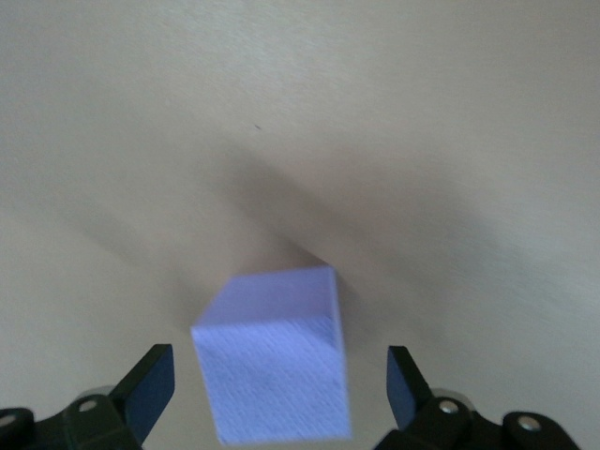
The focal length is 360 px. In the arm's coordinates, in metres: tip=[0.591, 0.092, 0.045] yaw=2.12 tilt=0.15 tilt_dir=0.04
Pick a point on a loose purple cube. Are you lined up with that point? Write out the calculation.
Loose purple cube: pixel (277, 367)
Going straight down, the gripper lands at: (280, 366)
Gap right in the picture ≈ 0.000 m
Gap up in the picture ≈ 0.004 m
Picture right, in the arm's axes = (cos(yaw), sin(yaw)) = (cos(2.12), sin(2.12)) = (-0.522, 0.853)
Picture up, in the arm's axes = (-sin(yaw), cos(yaw)) = (-0.853, -0.522)
Move = gap right · picture right + gap up · picture up = 0.000 · (-0.522, 0.853) + 0.004 · (-0.853, -0.522) = (-0.003, -0.002) m
New position = tip + move = (0.591, 0.092) + (-0.003, -0.002) = (0.588, 0.090) m
Length of the move = √((-0.003)² + (-0.002)²) = 0.004 m
Lined up (within 0.02 m)? 0.004 < 0.02, so yes
